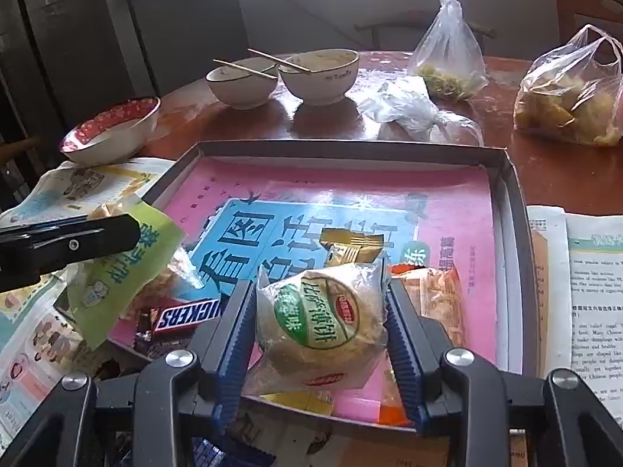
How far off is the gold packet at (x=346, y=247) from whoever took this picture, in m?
About 0.210 metres.
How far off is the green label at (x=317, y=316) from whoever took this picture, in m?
About 0.105 metres.
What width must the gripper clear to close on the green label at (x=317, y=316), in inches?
About 1.0 inches.
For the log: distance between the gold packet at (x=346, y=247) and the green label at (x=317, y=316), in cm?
About 10.7 centimetres.
